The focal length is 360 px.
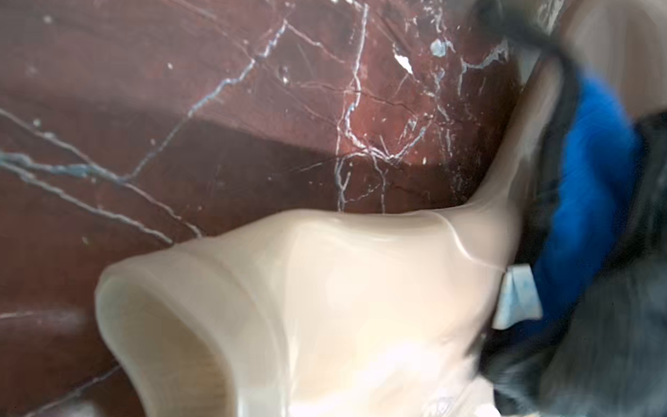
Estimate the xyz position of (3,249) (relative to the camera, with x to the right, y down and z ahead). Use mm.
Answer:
(-73, 8, 68)

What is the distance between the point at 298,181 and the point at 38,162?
0.081 metres

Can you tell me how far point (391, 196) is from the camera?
7.07 inches

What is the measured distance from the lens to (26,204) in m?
0.070

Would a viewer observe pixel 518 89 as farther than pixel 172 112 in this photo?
Yes

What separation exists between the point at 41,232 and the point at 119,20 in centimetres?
5.0

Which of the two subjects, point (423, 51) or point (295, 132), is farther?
point (423, 51)

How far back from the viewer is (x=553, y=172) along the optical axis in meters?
0.185

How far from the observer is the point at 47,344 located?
7.6 centimetres

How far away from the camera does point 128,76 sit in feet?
0.276

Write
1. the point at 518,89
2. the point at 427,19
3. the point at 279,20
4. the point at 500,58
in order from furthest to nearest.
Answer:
the point at 518,89 → the point at 500,58 → the point at 427,19 → the point at 279,20

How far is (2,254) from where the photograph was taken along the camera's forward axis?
67 mm

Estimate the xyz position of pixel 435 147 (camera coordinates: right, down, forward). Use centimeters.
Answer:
(4.9, -2.8, 20.1)

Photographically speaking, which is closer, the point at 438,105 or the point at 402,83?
the point at 402,83

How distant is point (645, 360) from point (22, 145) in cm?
20.5

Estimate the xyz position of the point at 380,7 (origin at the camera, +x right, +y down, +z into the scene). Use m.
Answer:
(0.016, -0.071, 0.151)

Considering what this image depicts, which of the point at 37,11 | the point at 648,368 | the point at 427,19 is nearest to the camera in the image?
the point at 37,11

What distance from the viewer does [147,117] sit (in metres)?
0.089

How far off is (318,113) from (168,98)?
57 millimetres

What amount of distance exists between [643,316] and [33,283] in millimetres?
198

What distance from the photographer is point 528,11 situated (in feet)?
0.832

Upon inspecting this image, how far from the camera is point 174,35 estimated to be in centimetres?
9.2
